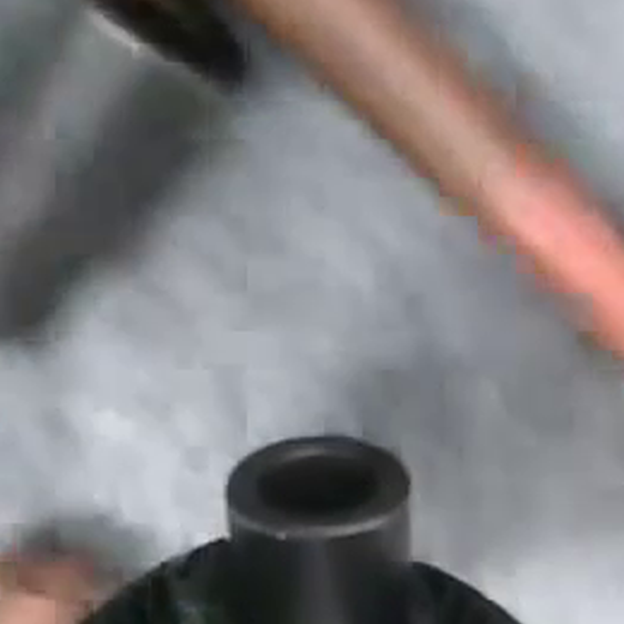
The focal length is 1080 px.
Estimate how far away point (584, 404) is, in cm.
12.2
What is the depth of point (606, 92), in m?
0.101
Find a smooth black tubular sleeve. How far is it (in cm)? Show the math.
Pixel: (332, 586)
Edge pixels: (239, 617), (407, 613)
Size in the image = √((407 − 239)² + (617 − 613)²) = 168 px
Actual size ≈ 1.8 cm
Depth = focal length × actual size / size in the image = 1080 × 1.8 / 168 = 11.6 cm
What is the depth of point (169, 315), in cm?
11.7
